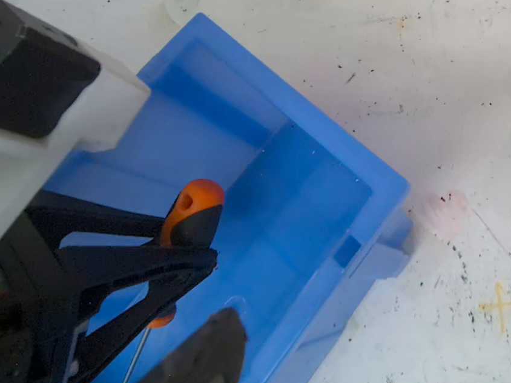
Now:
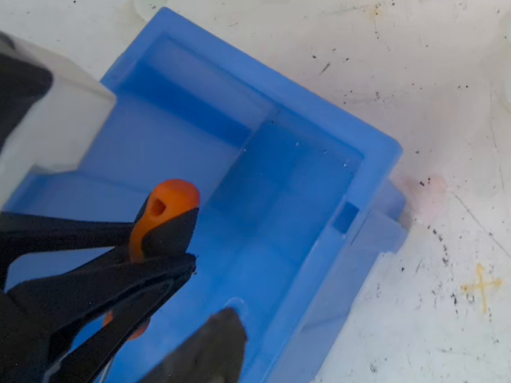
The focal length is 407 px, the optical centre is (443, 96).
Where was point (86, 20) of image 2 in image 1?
[119, 20]
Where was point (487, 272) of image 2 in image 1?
[505, 292]
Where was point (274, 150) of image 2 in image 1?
[298, 158]
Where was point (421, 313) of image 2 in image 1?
[438, 329]
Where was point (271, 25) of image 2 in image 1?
[298, 33]
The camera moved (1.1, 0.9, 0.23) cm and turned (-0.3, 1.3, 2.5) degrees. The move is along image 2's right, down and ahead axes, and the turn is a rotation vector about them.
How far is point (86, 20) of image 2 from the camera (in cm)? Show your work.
Same point in image 1: (119, 20)
Lens distortion: small
Corrected for the turn = (119, 20) rotated by (0.3, -1.3, -2.5) degrees = (100, 31)
Shift in x = 100 - 86 = 14 px
Pixels from centre = 100 - 443 = -343 px
Depth = (focal length * move right - pixels from centre * move ahead) / shift = (407 * 1.1 - (-343) * 0.23) / 14 = (447.7 - (-78.89)) / 14 = 526.59 / 14 = 37.6 cm
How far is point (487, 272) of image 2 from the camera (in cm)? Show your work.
Same point in image 1: (505, 292)
Lens distortion: small, but non-square pixels can throw off triangulation
Depth ≈ 26.0 cm
